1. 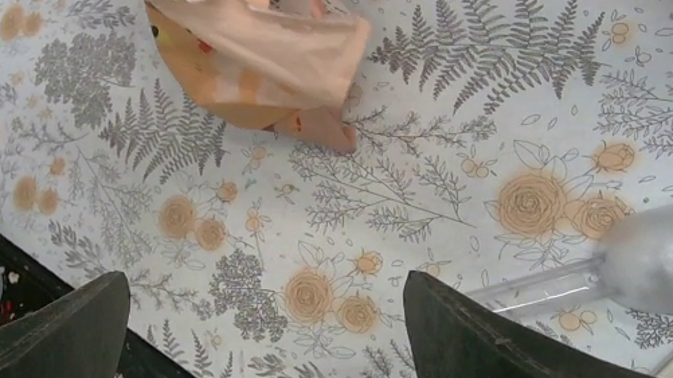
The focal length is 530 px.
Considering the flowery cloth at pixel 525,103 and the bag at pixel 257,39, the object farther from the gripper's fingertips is the flowery cloth.
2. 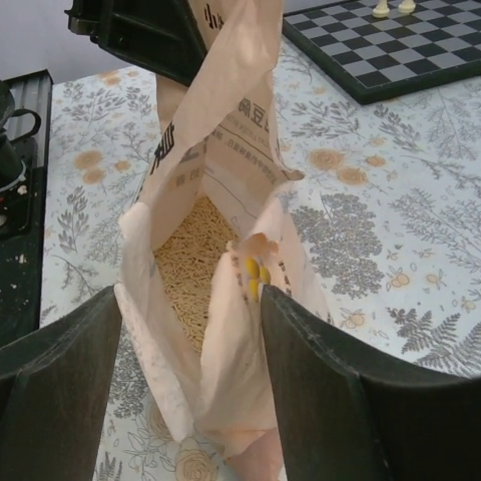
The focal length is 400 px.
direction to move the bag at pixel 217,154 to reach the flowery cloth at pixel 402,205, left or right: right
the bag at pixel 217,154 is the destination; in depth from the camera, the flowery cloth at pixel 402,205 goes closer
